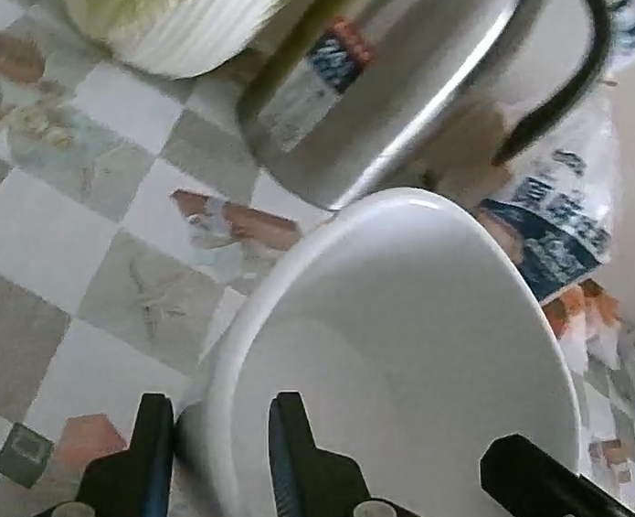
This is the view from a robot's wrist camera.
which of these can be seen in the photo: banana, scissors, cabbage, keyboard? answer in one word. cabbage
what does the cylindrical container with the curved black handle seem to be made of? its body looks like brushed metal, probably stainless steel.
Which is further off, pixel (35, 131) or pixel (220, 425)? Pixel (35, 131)
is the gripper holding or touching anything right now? its jaws look to be straddling the near rim of a bowl, though it's not clear if they're gripping it.
